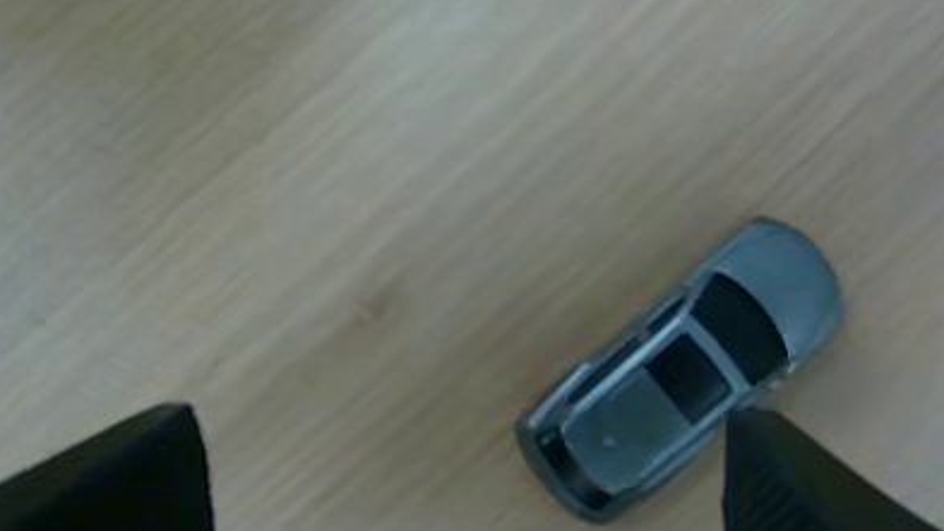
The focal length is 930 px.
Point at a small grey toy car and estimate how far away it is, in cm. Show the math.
Location: (685, 366)
Endpoints: (549, 486), (820, 252)
Size in pixels = √((820 − 549)² + (486 − 252)²) = 358 px
Physical size ≈ 6.6 cm
Depth = focal length × physical size / size in pixels = 930 × 6.6 / 358 = 17.1 cm
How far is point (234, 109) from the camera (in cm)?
19.2
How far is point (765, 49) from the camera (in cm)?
19.6
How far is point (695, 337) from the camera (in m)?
0.165
